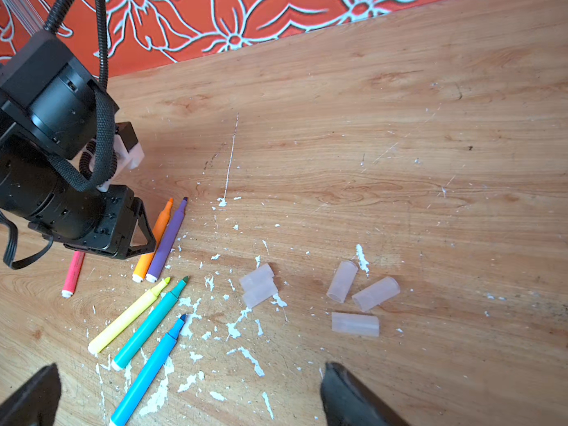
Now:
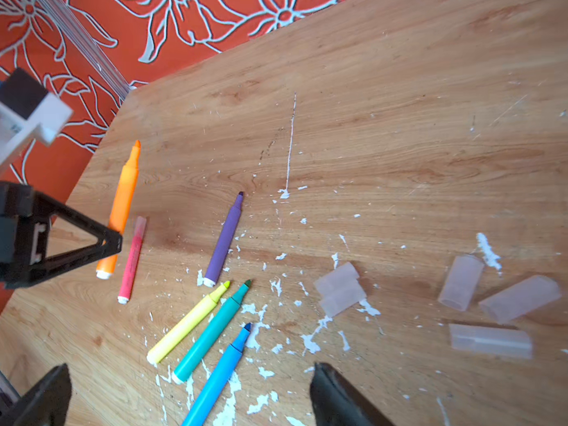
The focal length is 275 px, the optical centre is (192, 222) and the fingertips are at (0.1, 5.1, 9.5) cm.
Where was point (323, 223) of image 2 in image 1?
[251, 230]
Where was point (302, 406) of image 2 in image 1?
[223, 381]
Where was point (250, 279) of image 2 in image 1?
[188, 275]
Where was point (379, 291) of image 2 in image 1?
[287, 287]
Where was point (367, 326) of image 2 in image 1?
[277, 315]
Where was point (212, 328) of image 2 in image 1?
[151, 319]
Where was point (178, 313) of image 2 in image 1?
[121, 306]
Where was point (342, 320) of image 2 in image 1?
[258, 311]
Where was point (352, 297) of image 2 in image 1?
[267, 292]
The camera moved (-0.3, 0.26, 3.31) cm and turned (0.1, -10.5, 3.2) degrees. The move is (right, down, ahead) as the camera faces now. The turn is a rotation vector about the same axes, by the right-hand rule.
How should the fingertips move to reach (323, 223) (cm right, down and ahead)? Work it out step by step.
Match in image 1: (251, 230)
Lens distortion: small
With the camera's turn undone = (251, 230) rotated by (-0.1, 10.5, -3.2) degrees = (307, 226)
Parallax in x = 307 − 323 = -16 px
Pixels from centre = 307 − 192 = 115 px
Depth = (focal length × move right − pixels from centre × move ahead) / parallax = (275 × (-0.3) − 115 × 3.31) / (-16) = (-82.5 − 380.65) / (-16) = -463.15 / (-16) = 28.9 cm
Right of the camera = (x − centre x) × depth / focal length = (323 − 192) × 28.9 / 275 = 13.8 cm
Down from the camera = (y − centre y) × depth / focal length = (223 − 222) × 28.9 / 275 = 0.1 cm
From the fingertips = (right, down, depth) − fingertips = (13.8, 0.1, 28.9) − (0.1, 5.1, 9.5) = (13.7, -5.0, 19.4) cm
Is that point where the fingertips would close? no
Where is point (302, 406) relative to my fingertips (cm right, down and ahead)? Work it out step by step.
Match in image 1: (223, 381)
Lens distortion: small
With the camera's turn undone = (223, 381) rotated by (-0.1, 10.5, -3.2) degrees = (285, 385)
Parallax in y = 385 − 406 = -21 px
Pixels from centre = 385 − 222 = 163 px
Depth = (focal length × move down − pixels from centre × move ahead) / parallax = (275 × 0.26 − 163 × 3.31) / (-21) = (71.5 − 539.53) / (-21) = -468.03 / (-21) = 22.3 cm
Right of the camera ≈ 8.9 cm
Down from the camera ≈ 13.9 cm
From the fingertips = (right, down, depth) − fingertips = (8.9, 13.9, 22.3) − (0.1, 5.1, 9.5) = (8.8, 8.8, 12.8) cm
Is that point where the fingertips would close? no
